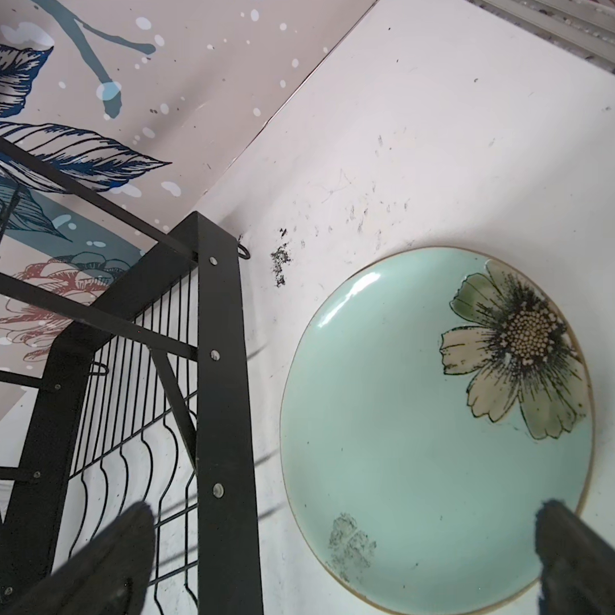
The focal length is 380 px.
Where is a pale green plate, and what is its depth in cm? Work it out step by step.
Location: (422, 438)
Endpoints: (281, 433), (594, 433)
Apparent size = 594 - 281 = 313 px
Actual size ≈ 19.0 cm
Distance from the camera = focal length × actual size / apparent size = 380 × 19.0 / 313 = 23.1 cm
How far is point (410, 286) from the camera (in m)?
0.266
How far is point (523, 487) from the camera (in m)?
0.190
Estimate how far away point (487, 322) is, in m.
0.231
